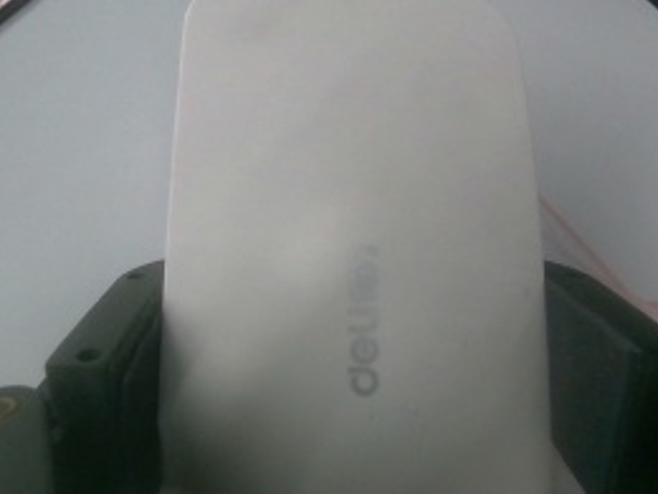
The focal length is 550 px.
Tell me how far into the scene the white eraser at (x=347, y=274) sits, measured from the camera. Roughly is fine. 8 centimetres or so.
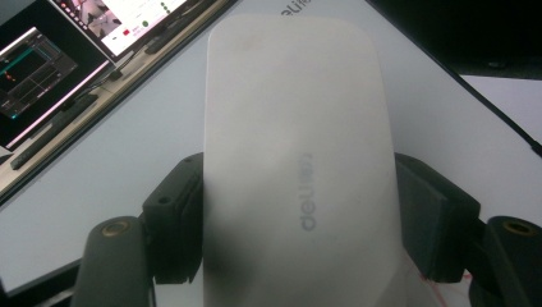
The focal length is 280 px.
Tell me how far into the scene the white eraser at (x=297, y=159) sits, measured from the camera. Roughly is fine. 9 centimetres or so.
